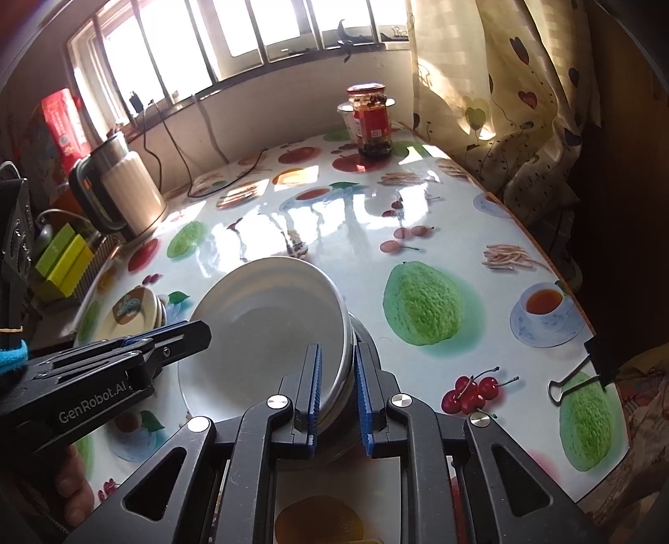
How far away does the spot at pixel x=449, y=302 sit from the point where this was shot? 8.4 inches.
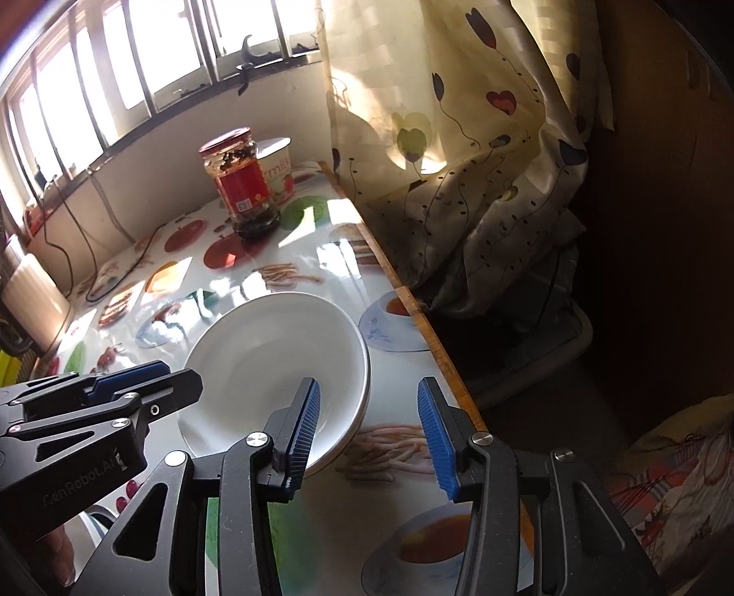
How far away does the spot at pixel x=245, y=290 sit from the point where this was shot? 10.5 inches.
